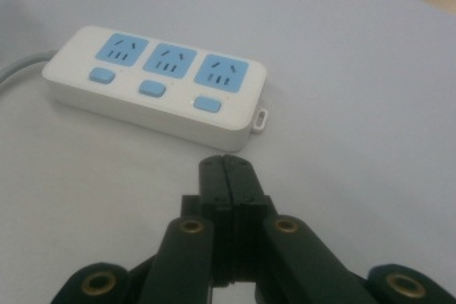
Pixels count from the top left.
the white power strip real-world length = 17.7 cm.
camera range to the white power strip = 20.8 cm.
